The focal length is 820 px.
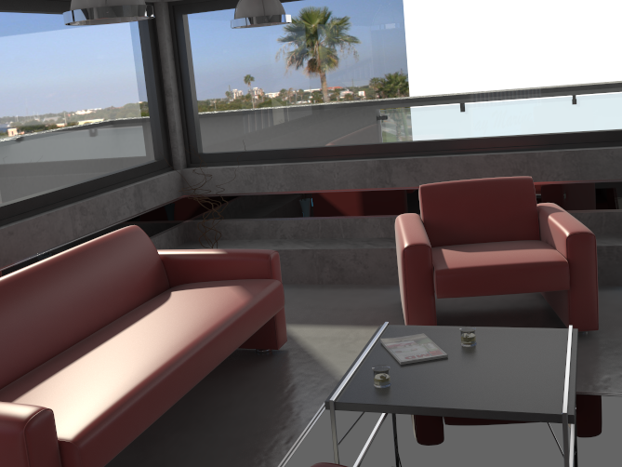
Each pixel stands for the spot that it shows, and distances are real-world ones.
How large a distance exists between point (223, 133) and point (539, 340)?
4231 millimetres

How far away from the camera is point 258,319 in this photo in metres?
4.75

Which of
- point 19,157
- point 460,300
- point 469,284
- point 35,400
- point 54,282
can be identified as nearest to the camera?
point 35,400

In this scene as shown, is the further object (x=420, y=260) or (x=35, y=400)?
(x=420, y=260)

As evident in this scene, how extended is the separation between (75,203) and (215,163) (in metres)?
1.76

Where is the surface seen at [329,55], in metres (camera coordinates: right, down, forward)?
(0.16, -1.52, 7.00)

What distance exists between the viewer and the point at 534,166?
6494 mm

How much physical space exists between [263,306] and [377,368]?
4.41ft

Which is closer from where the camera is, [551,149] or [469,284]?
[469,284]

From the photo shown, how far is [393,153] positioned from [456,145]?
21.0 inches

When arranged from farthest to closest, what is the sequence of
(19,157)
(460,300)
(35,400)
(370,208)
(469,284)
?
(370,208) → (460,300) → (19,157) → (469,284) → (35,400)

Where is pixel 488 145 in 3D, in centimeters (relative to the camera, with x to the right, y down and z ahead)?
(144, -71, 670)

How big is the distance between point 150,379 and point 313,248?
10.8 feet

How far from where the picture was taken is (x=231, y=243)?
24.1ft

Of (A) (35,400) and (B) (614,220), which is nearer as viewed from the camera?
(A) (35,400)

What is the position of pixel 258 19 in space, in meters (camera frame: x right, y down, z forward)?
(-0.33, -1.32, 5.04)

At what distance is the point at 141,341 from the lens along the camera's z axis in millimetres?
4156

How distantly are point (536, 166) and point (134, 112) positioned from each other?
336 centimetres

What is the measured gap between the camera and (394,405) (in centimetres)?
339

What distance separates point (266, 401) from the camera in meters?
4.60

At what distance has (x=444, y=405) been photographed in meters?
3.35

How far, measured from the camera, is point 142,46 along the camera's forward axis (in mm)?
7147

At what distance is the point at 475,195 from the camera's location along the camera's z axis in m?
5.81
